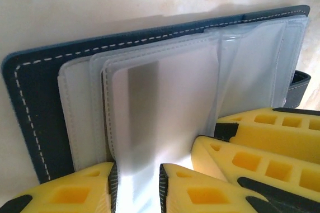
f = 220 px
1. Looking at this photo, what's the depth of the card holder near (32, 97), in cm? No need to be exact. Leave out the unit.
7
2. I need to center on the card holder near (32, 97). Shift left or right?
left
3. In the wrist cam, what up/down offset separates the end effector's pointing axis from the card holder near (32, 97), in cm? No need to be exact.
4 up
